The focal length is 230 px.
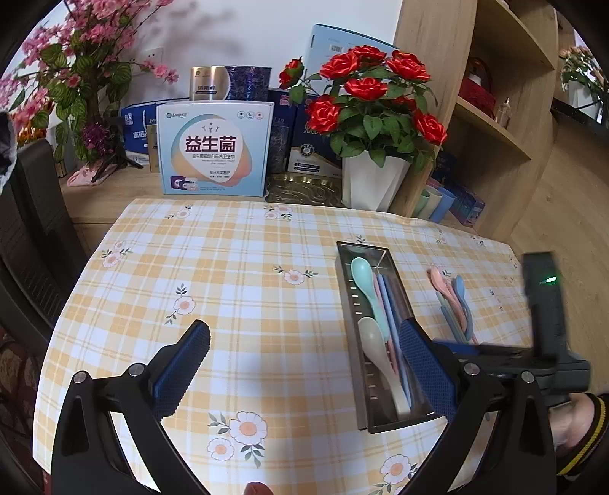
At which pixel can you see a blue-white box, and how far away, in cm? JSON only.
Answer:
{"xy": [214, 149], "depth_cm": 47.4}

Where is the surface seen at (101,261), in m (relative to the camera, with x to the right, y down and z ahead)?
(-0.350, 0.014, 0.294)

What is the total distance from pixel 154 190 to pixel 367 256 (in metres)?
0.57

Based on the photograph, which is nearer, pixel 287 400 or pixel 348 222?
pixel 287 400

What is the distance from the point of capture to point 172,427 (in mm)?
164

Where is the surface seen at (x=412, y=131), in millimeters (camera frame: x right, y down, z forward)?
(208, -231, 368)

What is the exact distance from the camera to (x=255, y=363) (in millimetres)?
246

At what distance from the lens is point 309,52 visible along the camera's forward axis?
1.627 ft

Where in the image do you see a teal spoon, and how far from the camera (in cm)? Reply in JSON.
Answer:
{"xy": [363, 275], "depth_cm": 36.6}

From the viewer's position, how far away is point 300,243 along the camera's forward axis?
42.6 cm

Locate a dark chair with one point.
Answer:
(34, 213)

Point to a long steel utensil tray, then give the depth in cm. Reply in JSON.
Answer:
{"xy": [352, 304], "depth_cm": 28.6}

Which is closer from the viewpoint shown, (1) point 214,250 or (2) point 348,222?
(1) point 214,250

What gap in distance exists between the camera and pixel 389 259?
1.220ft

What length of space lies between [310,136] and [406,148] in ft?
1.18

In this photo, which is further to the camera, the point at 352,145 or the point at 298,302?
the point at 352,145

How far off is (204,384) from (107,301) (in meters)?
0.19

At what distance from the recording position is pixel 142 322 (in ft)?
0.81

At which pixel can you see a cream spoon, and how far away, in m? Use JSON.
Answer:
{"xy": [375, 338], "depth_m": 0.279}

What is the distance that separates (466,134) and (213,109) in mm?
945

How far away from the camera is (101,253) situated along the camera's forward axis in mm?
306

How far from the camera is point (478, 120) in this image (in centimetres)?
42.8
